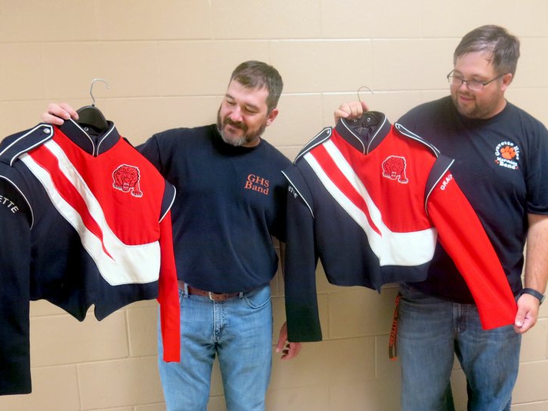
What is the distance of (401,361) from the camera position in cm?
171

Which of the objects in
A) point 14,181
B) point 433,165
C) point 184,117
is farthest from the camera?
point 184,117

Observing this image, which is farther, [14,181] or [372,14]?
[372,14]

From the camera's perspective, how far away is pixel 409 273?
149 centimetres

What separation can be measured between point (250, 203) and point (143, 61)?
74 cm

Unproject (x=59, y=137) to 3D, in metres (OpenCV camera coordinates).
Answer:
(-0.62, -0.20, 1.26)

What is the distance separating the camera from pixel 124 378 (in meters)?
1.86

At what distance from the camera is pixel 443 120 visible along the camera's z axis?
1611 millimetres

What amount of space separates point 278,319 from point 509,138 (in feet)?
3.80

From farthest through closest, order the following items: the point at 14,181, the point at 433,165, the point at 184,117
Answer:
the point at 184,117 → the point at 433,165 → the point at 14,181

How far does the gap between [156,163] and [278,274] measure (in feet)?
2.36

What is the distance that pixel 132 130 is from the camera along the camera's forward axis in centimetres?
174

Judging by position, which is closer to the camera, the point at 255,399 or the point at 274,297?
the point at 255,399

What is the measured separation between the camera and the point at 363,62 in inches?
72.3

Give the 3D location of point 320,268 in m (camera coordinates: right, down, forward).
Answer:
(0.20, 0.28, 1.93)

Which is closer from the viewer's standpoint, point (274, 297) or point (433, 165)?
point (433, 165)

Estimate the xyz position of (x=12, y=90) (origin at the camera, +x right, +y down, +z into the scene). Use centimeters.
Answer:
(-99, -44, 167)

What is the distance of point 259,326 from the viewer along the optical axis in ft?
5.05

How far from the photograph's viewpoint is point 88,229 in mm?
1298

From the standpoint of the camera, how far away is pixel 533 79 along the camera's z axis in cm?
192

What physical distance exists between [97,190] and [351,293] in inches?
46.4

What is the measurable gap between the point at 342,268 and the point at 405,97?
0.84 metres

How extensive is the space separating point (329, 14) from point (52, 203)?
4.20 ft
